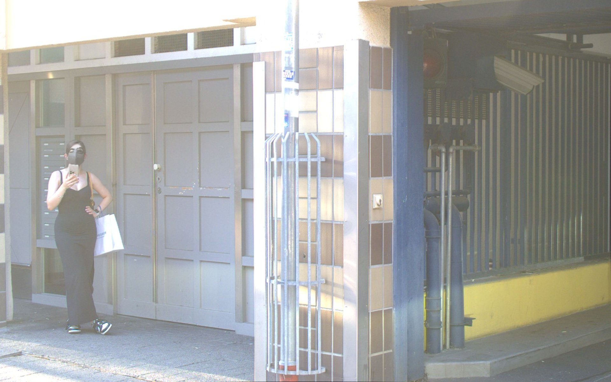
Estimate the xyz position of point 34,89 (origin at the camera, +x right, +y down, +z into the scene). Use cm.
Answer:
(-264, -95, 1071)

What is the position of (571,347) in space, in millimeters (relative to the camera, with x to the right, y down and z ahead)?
(1872, 1113, 7624)

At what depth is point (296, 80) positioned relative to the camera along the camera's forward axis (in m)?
6.22

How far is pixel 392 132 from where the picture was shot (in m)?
6.29

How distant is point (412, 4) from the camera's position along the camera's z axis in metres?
5.95

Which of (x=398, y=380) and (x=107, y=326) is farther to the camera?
(x=107, y=326)

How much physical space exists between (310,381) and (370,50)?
1.90 meters

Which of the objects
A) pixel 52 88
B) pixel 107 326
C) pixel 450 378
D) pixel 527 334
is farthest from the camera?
pixel 52 88

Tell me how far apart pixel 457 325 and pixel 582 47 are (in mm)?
2453

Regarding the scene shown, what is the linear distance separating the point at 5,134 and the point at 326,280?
388 centimetres

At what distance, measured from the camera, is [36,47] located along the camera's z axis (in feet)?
27.8

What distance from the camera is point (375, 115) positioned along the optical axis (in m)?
6.18

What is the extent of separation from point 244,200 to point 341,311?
8.46ft

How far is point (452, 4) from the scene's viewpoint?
5.93 m

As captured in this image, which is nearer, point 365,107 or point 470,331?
point 365,107

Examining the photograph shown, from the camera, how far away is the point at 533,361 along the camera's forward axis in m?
7.16

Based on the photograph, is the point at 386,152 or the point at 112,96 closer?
the point at 386,152

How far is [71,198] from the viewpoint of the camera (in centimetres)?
873

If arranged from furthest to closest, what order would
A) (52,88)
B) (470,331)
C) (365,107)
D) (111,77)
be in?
1. (52,88)
2. (111,77)
3. (470,331)
4. (365,107)

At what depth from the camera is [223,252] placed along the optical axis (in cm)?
900

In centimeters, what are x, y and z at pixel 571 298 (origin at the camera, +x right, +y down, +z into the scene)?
(213, 88, 865)

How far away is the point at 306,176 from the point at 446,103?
1536 mm

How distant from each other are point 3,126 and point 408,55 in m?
4.04
